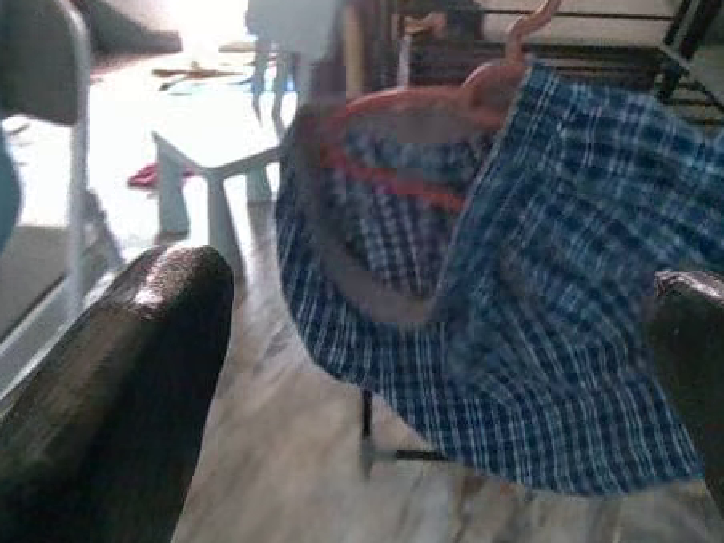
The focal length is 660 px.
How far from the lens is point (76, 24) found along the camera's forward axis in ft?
2.356

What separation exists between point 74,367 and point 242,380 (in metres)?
1.069

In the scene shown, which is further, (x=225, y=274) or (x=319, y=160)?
(x=319, y=160)

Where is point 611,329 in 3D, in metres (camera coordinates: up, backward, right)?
(-0.031, -0.347, 0.135)

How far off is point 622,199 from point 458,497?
28.19 inches

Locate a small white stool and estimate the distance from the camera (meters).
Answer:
(213, 149), 1.199 meters

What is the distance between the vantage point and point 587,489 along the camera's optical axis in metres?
0.405

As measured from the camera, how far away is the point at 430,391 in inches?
17.57

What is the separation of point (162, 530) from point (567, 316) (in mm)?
313

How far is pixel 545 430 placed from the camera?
412 mm

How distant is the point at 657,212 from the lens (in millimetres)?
302

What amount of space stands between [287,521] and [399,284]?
604 millimetres

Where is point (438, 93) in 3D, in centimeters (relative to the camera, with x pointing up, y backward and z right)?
(9.9, -35.6, 4.2)

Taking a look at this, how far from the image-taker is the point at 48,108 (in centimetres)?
71.1

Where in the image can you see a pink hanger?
(502, 69)

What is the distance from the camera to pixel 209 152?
46.74 inches

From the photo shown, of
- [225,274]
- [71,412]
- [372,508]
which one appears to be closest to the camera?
[71,412]

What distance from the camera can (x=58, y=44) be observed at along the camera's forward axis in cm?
70.1

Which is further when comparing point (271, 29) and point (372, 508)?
point (271, 29)
